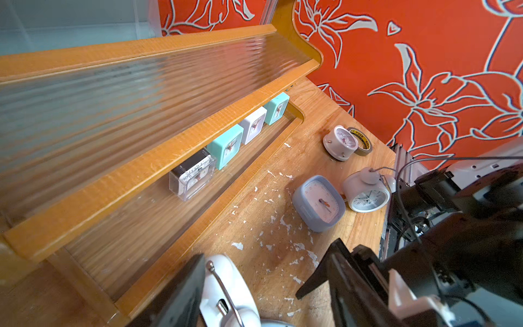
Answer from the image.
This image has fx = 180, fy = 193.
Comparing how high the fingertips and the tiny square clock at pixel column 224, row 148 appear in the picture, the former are lower.
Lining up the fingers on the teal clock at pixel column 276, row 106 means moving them 1.1 inches right and 0.0 inches up.
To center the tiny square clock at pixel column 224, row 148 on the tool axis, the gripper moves 2.4 inches left and 1.1 inches down.
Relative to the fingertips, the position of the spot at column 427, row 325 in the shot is lower.
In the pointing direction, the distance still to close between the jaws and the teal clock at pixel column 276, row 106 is 13.7 inches.
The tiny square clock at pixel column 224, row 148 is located 8.2 inches from the end effector's fingertips.
